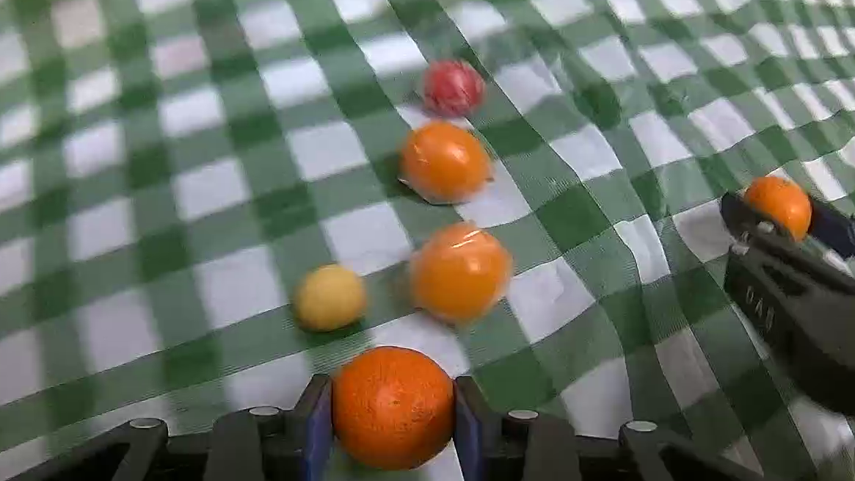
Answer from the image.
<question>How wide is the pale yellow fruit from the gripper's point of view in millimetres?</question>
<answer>30 millimetres</answer>
